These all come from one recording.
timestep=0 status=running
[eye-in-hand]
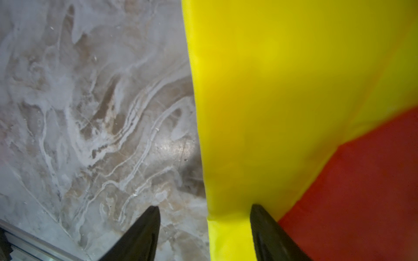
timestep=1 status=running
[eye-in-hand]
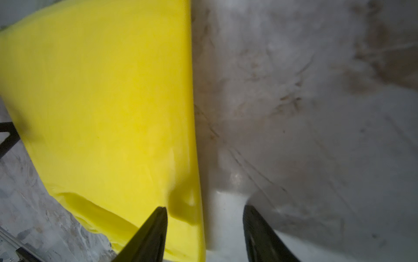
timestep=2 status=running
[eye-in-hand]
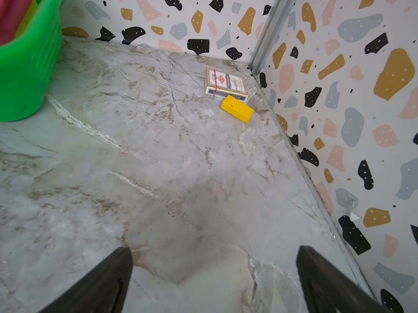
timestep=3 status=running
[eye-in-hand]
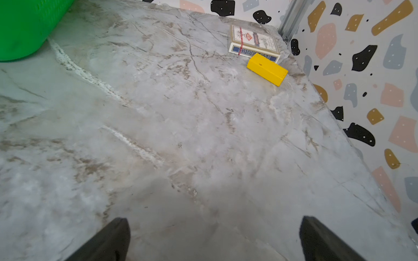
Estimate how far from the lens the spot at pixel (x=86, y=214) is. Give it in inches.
5.4 inches.
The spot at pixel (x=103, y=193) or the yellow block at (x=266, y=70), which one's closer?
The spot at pixel (x=103, y=193).
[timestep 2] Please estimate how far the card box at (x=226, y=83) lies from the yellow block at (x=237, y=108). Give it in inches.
2.5 inches.
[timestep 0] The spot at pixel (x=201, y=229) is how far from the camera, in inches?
4.6 inches.
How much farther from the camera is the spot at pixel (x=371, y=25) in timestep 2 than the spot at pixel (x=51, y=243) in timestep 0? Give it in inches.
1.7 inches.
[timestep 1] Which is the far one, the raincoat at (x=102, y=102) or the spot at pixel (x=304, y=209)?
The raincoat at (x=102, y=102).
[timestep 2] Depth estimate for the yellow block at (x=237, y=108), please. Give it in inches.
12.9 inches.
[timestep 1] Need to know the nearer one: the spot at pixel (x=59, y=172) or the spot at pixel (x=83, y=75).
The spot at pixel (x=83, y=75).
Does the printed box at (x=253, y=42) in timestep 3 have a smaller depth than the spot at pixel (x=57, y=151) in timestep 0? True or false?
False.
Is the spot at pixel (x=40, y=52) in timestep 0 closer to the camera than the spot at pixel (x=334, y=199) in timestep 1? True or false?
False.
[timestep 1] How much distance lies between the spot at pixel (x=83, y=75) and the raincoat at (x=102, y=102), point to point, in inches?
0.9 inches.
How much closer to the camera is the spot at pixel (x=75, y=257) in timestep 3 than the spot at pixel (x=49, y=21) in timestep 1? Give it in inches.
1.5 inches.
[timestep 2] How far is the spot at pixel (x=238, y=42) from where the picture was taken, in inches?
17.1 inches.
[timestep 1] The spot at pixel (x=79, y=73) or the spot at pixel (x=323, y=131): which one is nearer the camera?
The spot at pixel (x=323, y=131).
